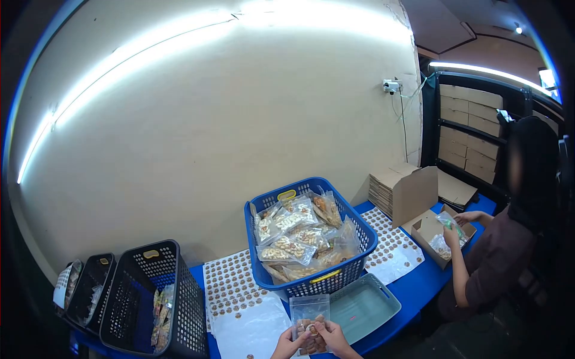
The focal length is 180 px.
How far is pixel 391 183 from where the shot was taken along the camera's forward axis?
102.4 cm

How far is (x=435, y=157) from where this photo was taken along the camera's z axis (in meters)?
1.375

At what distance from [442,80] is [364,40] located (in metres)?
0.896

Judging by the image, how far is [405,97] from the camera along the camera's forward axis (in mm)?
984

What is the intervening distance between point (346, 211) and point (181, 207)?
2.768ft

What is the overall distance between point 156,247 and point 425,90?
2025 mm

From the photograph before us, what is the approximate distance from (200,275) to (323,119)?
3.588 feet

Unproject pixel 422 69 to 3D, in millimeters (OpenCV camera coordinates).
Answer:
(1019, -877, 938)

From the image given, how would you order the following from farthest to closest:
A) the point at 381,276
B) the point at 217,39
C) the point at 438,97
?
the point at 438,97
the point at 381,276
the point at 217,39

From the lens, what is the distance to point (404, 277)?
0.654 m

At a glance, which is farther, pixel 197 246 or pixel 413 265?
pixel 197 246

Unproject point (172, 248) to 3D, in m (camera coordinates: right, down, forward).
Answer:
(-0.550, 0.307, 0.686)

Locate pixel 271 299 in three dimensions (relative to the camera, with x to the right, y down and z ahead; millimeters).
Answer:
(-86, 531, 709)

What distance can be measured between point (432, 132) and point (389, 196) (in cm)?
87.0

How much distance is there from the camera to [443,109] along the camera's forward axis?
3.533ft

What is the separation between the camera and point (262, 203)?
94.9 cm

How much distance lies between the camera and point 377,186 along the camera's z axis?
1107mm

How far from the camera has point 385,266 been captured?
0.743 m

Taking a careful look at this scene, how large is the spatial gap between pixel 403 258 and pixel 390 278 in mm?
160

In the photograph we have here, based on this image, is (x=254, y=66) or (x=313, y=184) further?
(x=313, y=184)

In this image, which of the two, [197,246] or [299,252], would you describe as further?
[197,246]

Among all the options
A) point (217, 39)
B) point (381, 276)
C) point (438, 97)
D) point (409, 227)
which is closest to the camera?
point (217, 39)

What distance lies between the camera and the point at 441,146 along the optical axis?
126.9 cm
